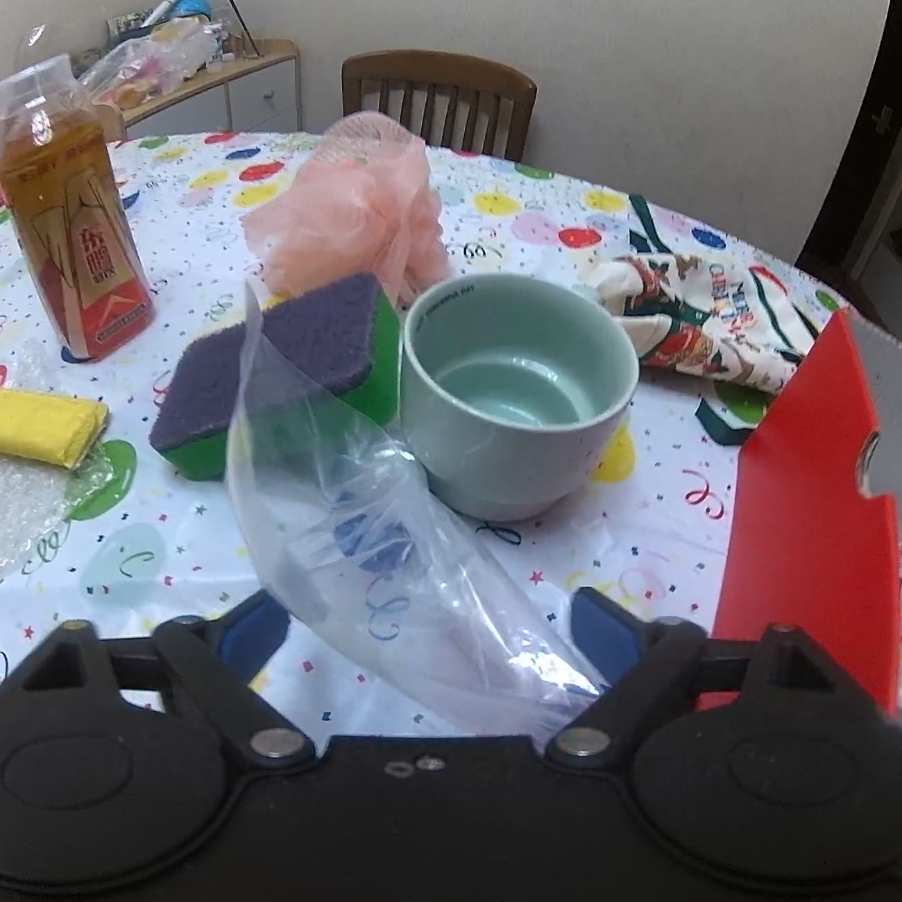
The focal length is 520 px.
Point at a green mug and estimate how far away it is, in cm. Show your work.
Location: (518, 374)
Endpoints: (515, 519), (523, 275)
Span in the image = √((523 − 515)² + (519 − 275)²) = 244 px
True span ≈ 9.7 cm
Depth = focal length × true span / span in the image = 520 × 9.7 / 244 = 20.7 cm
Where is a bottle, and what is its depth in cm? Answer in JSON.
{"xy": [55, 173], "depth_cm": 16.7}
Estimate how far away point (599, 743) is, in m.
0.060
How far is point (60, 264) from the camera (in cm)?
20.2
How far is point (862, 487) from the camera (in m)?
0.117
